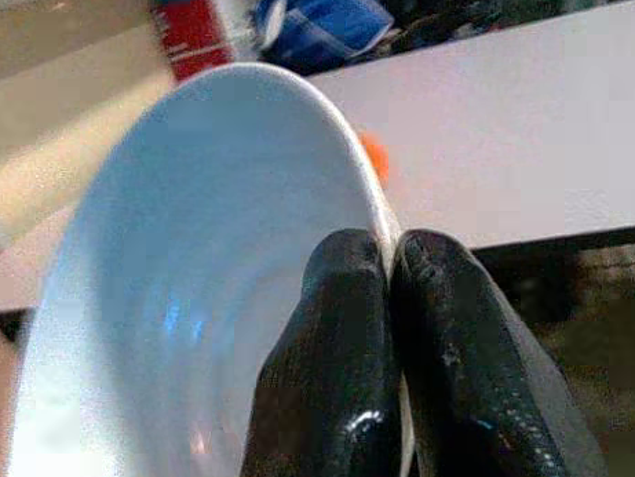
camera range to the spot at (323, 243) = 90 millimeters
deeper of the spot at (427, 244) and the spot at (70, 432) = the spot at (70, 432)
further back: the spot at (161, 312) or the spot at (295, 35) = the spot at (295, 35)
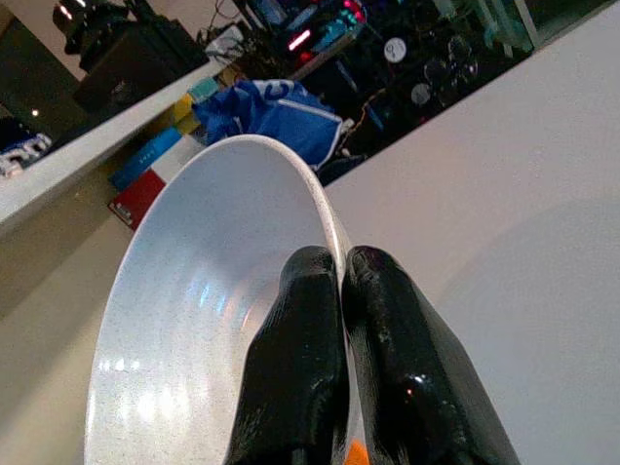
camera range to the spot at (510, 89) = 481 millimeters
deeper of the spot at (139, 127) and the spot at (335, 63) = the spot at (335, 63)
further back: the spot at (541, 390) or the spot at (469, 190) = the spot at (469, 190)
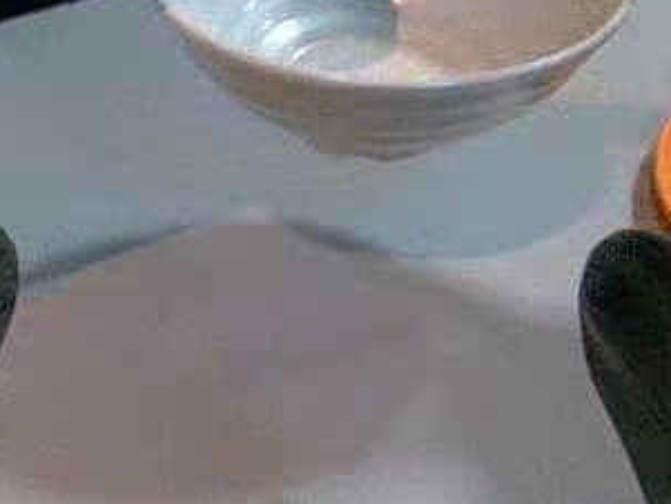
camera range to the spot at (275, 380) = 309 millimeters
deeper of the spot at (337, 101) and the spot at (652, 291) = the spot at (337, 101)
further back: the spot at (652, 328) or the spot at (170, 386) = the spot at (170, 386)
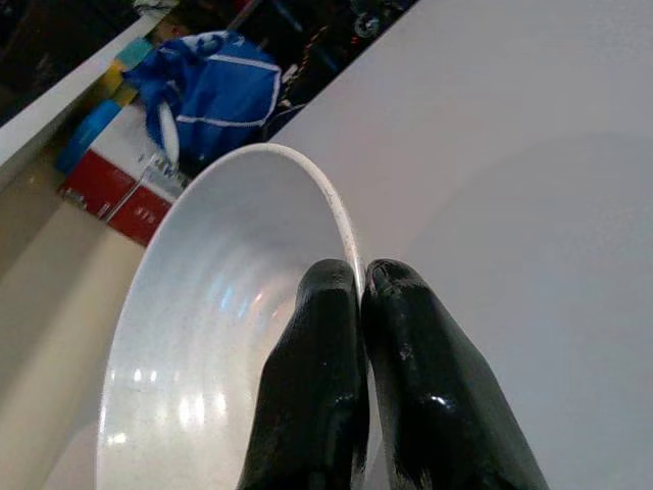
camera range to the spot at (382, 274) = 88 millimeters
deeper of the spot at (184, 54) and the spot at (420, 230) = the spot at (184, 54)
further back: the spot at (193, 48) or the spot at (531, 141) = the spot at (193, 48)
